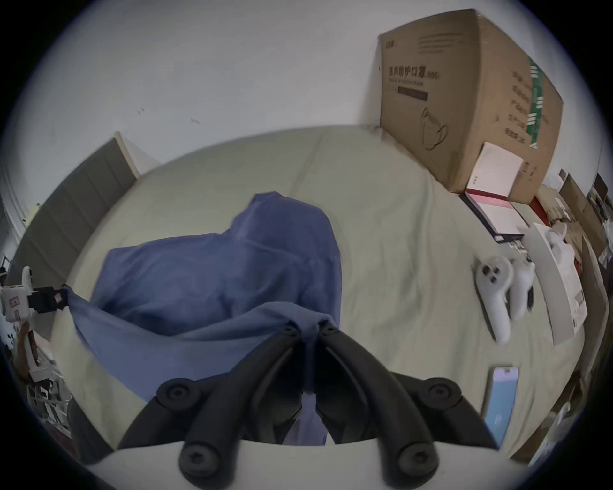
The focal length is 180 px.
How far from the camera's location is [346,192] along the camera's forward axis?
35.6 centimetres

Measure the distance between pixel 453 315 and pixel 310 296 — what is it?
0.651ft

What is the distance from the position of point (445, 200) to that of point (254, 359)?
0.449 metres

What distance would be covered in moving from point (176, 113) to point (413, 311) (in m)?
1.195

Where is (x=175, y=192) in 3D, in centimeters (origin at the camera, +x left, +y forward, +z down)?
(42.6, 47.3, -17.0)

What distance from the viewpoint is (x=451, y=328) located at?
0.553 ft

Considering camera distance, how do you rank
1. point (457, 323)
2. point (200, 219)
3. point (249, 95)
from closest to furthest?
1. point (457, 323)
2. point (200, 219)
3. point (249, 95)

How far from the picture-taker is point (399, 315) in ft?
0.632

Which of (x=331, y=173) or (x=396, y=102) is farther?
(x=396, y=102)

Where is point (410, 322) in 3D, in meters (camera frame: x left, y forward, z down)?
(-0.127, 0.186, 0.094)

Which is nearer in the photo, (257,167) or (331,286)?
(331,286)

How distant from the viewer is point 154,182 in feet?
2.004

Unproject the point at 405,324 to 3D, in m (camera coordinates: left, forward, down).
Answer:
(-0.120, 0.184, 0.096)

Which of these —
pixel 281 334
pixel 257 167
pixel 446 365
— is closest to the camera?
pixel 281 334

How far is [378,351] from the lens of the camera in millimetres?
170

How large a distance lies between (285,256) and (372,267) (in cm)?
12.1

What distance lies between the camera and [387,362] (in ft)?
0.526

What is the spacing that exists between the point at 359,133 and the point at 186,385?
826 mm

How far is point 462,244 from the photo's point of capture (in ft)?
0.811

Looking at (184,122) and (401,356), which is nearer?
(401,356)

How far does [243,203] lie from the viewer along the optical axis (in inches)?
14.51

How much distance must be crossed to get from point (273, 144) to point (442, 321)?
705 mm

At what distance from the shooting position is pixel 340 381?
6.3 centimetres
